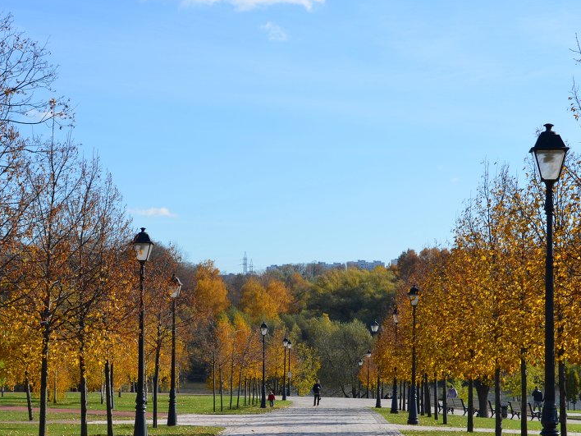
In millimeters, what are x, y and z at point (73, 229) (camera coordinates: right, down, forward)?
(-5276, 281, 21071)

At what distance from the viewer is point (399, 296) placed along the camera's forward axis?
58.4 metres

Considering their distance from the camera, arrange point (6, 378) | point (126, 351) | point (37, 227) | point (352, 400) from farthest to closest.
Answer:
point (352, 400), point (6, 378), point (126, 351), point (37, 227)

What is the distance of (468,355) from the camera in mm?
25213

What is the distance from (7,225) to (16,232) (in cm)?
22

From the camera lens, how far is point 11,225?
14463mm

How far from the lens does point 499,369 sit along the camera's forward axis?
24703 millimetres

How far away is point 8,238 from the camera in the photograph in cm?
1416

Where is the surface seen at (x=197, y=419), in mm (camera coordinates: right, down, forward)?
(-4151, 8966, 38509)

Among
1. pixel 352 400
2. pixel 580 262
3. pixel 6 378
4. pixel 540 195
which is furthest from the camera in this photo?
pixel 352 400

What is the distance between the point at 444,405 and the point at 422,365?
2041mm

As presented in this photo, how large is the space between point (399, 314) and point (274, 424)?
16534mm

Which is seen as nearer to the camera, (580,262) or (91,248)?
(580,262)

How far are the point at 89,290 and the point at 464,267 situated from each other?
13.0 m

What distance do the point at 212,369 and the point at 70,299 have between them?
4243 centimetres

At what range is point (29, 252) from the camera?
16.1 metres

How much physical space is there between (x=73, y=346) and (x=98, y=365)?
2225 millimetres

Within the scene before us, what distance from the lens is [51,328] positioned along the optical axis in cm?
1866

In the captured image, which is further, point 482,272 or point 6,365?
point 6,365

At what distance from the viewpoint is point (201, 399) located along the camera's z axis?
64.7 meters

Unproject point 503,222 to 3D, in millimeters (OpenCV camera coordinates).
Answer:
(6276, 123, 25404)

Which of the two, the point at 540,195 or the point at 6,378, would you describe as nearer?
the point at 540,195

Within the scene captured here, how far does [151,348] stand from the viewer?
3977cm
